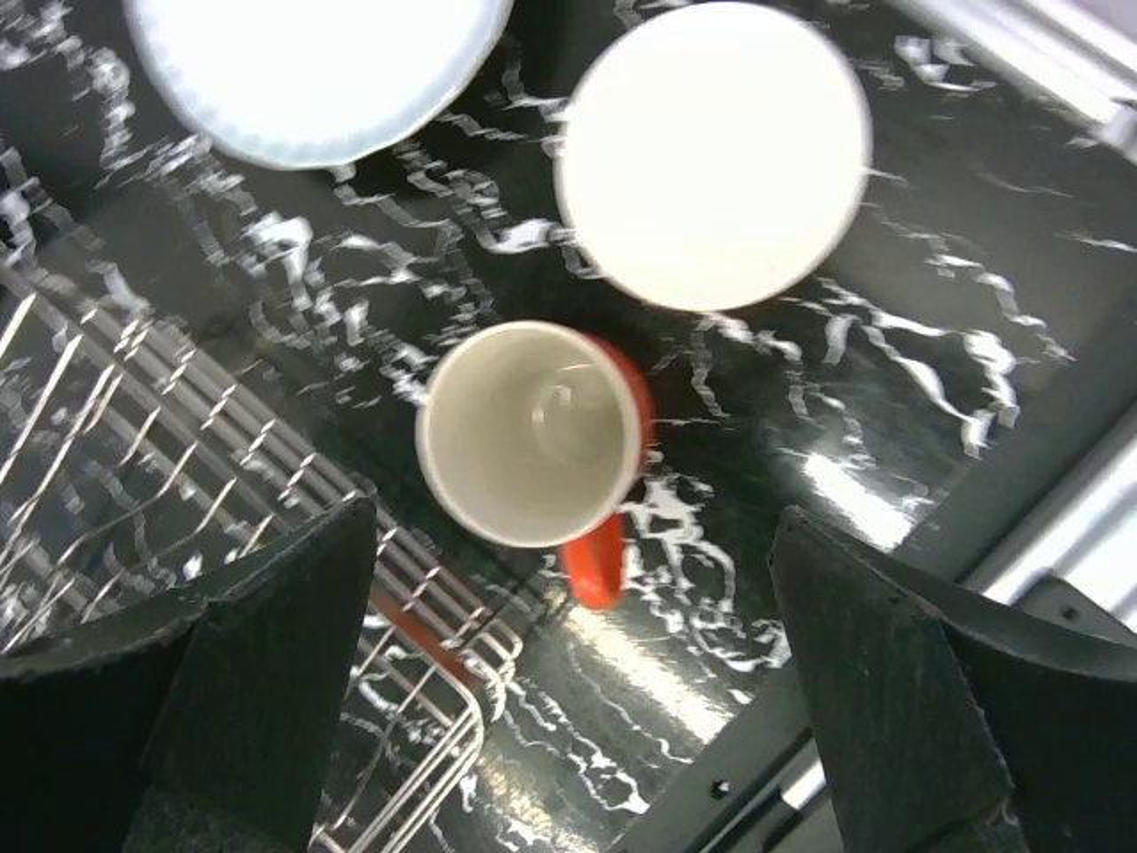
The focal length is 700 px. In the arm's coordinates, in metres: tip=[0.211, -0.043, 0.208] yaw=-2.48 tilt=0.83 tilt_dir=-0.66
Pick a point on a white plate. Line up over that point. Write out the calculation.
White plate: pixel (325, 80)
Going straight down, the gripper lands at: (648, 465)
Error right in the image ≈ -0.173 m
Error up in the image ≈ 0.182 m
Image right, in the arm's axes = (cos(yaw), sin(yaw)) = (cos(-2.48), sin(-2.48)) = (-0.789, -0.614)
Image up, in the arm's axes = (-sin(yaw), cos(yaw)) = (0.614, -0.789)
Move = error right * image right + error up * image up = -0.173 * (-0.789, -0.614) + 0.182 * (0.614, -0.789) = (0.248, -0.037) m
Goal = tip + move = (0.211, -0.043) + (0.248, -0.037) = (0.459, -0.080) m
Distance to move = sqrt(0.248^2 + (-0.037)^2) = 0.251 m
Lined up already (within 0.02 m)? 0.251 >= 0.02, so no
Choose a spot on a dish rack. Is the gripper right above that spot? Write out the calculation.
Dish rack: pixel (148, 470)
Going straight down, the gripper lands at: (648, 465)
Error right in the image ≈ -0.321 m
Error up in the image ≈ -0.021 m
Image right, in the arm's axes = (cos(yaw), sin(yaw)) = (cos(-2.48), sin(-2.48)) = (-0.789, -0.614)
Image up, in the arm's axes = (-sin(yaw), cos(yaw)) = (0.614, -0.789)
Move = error right * image right + error up * image up = -0.321 * (-0.789, -0.614) + (-0.021) * (0.614, -0.789) = (0.240, 0.214) m
Goal = tip + move = (0.211, -0.043) + (0.240, 0.214) = (0.451, 0.171) m
Distance to move = sqrt(0.240^2 + 0.214^2) = 0.322 m
Lined up (within 0.02 m)? 0.322 >= 0.02, so no
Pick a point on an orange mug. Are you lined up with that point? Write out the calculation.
Orange mug: pixel (535, 416)
Going straight down, the gripper lands at: (648, 465)
Error right in the image ≈ -0.062 m
Error up in the image ≈ 0.014 m
Image right, in the arm's axes = (cos(yaw), sin(yaw)) = (cos(-2.48), sin(-2.48)) = (-0.789, -0.614)
Image up, in the arm's axes = (-sin(yaw), cos(yaw)) = (0.614, -0.789)
Move = error right * image right + error up * image up = -0.062 * (-0.789, -0.614) + 0.014 * (0.614, -0.789) = (0.058, 0.027) m
Goal = tip + move = (0.211, -0.043) + (0.058, 0.027) = (0.269, -0.016) m
Distance to move = sqrt(0.058^2 + 0.027^2) = 0.064 m
Lined up (within 0.02 m)? 0.064 >= 0.02, so no
